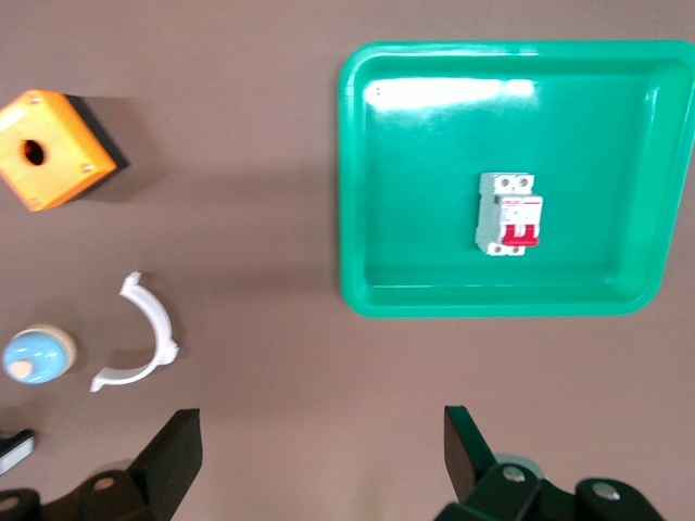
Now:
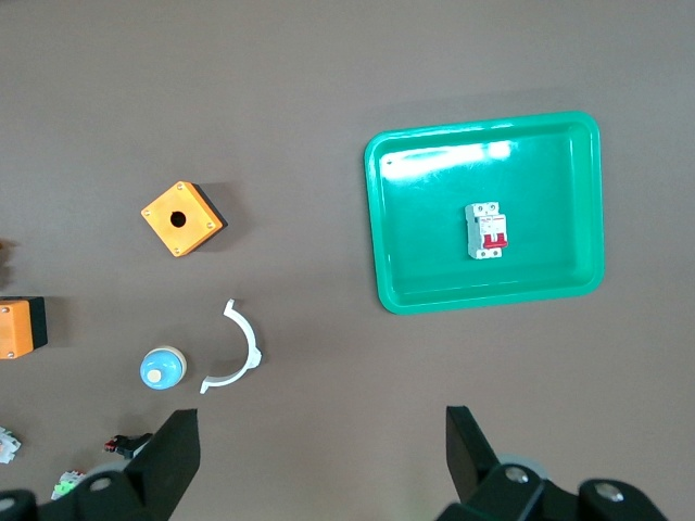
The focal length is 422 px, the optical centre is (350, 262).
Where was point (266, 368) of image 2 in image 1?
[184, 365]
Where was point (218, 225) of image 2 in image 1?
[106, 167]
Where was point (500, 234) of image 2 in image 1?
[529, 227]
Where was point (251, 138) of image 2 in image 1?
[164, 29]
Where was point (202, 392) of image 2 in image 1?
[94, 390]
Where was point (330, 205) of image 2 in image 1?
[283, 150]
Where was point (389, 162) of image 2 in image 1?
[377, 92]
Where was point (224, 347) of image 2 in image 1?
[127, 333]
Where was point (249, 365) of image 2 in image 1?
[159, 360]
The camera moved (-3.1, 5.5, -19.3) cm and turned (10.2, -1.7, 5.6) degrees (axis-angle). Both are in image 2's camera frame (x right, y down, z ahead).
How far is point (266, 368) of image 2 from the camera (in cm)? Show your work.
Same point in image 1: (184, 365)
Lens distortion: small
With the camera's turn undone = (184, 365) rotated by (-10.2, 1.7, -5.6) degrees = (203, 464)
Disparity in y = 464 - 368 = 96 px
Pixels from centre = 464 - 262 = 202 px
Depth = (focal length * move down - pixels from centre * move ahead) / disparity = (422 * 5.5 - 202 * (-19.3)) / 96 = (2321 - (-3898.6)) / 96 = 6219.6 / 96 = 64.8 cm
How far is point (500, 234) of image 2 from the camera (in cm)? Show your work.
Same point in image 1: (529, 227)
Lens distortion: small
With the camera's turn undone = (529, 227) rotated by (-10.2, 1.7, -5.6) degrees = (543, 284)
Disparity in y = 284 - 234 = 50 px
Pixels from centre = 284 - 262 = 22 px
Depth = (focal length * move down - pixels from centre * move ahead) / disparity = (422 * 5.5 - 22 * (-19.3)) / 50 = (2321 - (-424.6)) / 50 = 2745.6 / 50 = 54.9 cm
